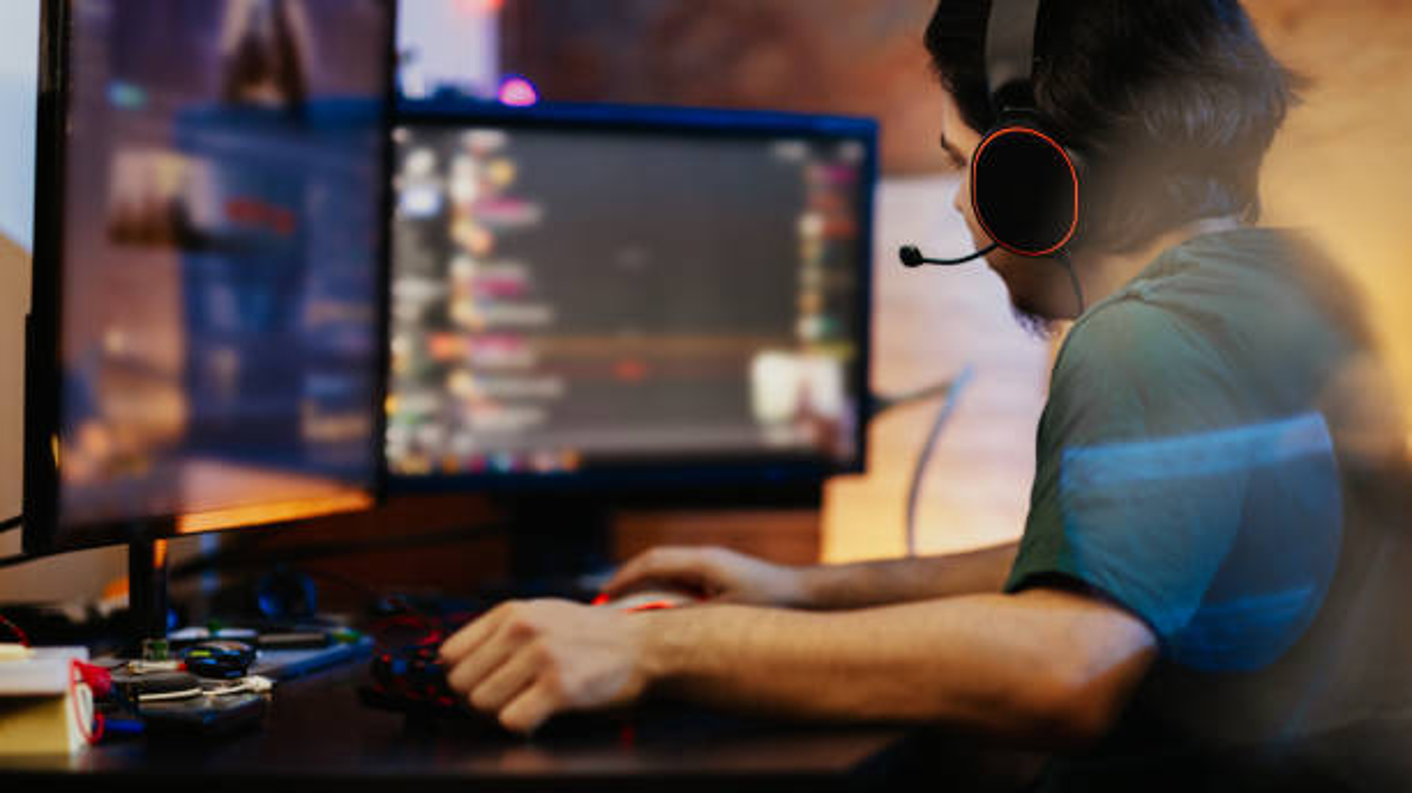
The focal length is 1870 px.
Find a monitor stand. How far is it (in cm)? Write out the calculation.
Location: (146, 593)
Opposite edges: (141, 655), (148, 540)
Size in the image = sqrt((148 - 141)^2 + (655 - 540)^2) = 115 px
Actual size: about 8.9 cm
Distance from the camera = focal length * actual size / size in the image = 1870 * 8.9 / 115 = 144.7 cm
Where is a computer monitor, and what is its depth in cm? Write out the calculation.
Location: (631, 300)
Opposite edges: (395, 305), (866, 296)
Size in the image = sqrt((866 - 395)^2 + (305 - 296)^2) = 471 px
Actual size: about 51.7 cm
Distance from the camera = focal length * actual size / size in the image = 1870 * 51.7 / 471 = 205.3 cm
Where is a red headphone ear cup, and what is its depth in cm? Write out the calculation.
Location: (1025, 190)
Opposite edges: (1002, 127), (1048, 254)
Size in the image = sqrt((1048 - 1002)^2 + (254 - 127)^2) = 135 px
Actual size: about 10.1 cm
Distance from the camera = focal length * actual size / size in the image = 1870 * 10.1 / 135 = 139.9 cm
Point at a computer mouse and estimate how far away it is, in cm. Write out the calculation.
Location: (647, 600)
Opposite edges: (594, 602), (700, 598)
Size in the image = sqrt((700 - 594)^2 + (602 - 598)^2) = 106 px
Actual size: about 8.6 cm
Distance from the camera = focal length * actual size / size in the image = 1870 * 8.6 / 106 = 151.7 cm
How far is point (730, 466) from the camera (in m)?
2.085
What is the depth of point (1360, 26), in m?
2.206
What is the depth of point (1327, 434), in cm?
129.3
